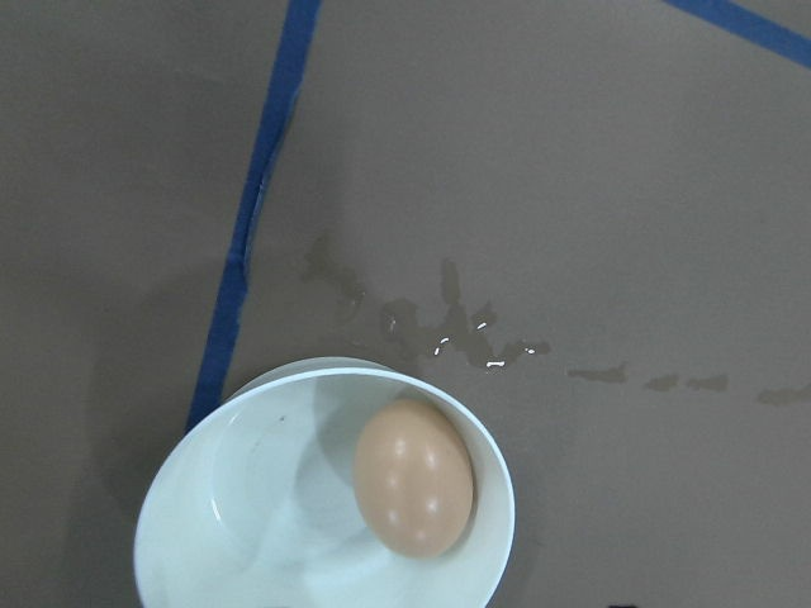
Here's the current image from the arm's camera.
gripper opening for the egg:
4.4cm
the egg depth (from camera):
20.8cm
